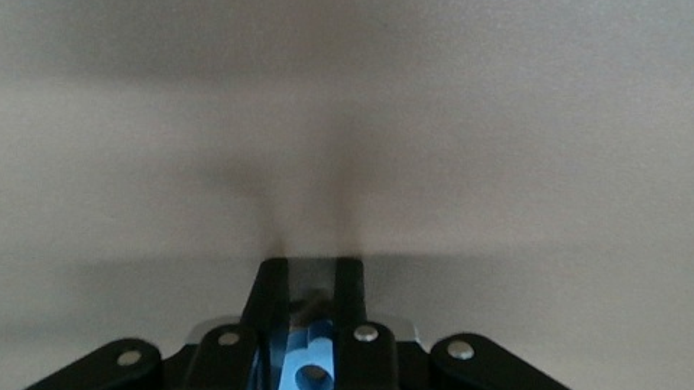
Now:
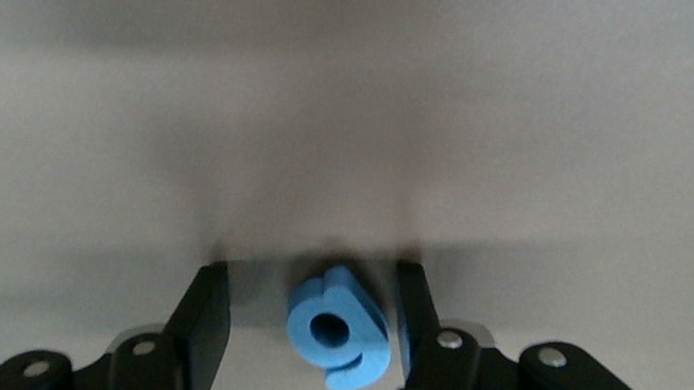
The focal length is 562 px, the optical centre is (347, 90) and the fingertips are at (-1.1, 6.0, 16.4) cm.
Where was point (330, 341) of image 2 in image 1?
out of view
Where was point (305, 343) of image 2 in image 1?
out of view
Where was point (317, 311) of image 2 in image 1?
[303, 362]
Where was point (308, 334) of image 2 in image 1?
[293, 385]
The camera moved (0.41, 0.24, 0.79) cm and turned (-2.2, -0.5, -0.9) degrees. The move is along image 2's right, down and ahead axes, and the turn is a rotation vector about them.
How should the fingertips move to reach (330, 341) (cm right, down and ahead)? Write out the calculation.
In image 1: out of view, so can't triangulate
Depth by eye ≈ 14.9 cm
Right of the camera = (x − centre x) × depth / focal length = (330 − 347) × 14.9 / 562 = -0.5 cm
Down from the camera = (y − centre y) × depth / focal length = (341 − 90) × 14.9 / 562 = 6.7 cm
From the fingertips = (right, down, depth) − fingertips = (-0.5, 6.7, 14.9) − (-1.1, 6.0, 16.4) = (0.6, 0.7, -1.5) cm
Is that point where the fingertips would close? yes
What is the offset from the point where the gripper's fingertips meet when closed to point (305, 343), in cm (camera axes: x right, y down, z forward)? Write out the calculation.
In image 1: out of view, so can't triangulate
Depth by eye ≈ 14.7 cm
Right of the camera = (x − centre x) × depth / focal length = (305 − 347) × 14.7 / 562 = -1.1 cm
Down from the camera = (y − centre y) × depth / focal length = (343 − 90) × 14.7 / 562 = 6.6 cm
From the fingertips = (right, down, depth) − fingertips = (-1.1, 6.6, 14.7) − (-1.1, 6.0, 16.4) = (0.0, 0.6, -1.7) cm
Is that point where the fingertips would close? yes
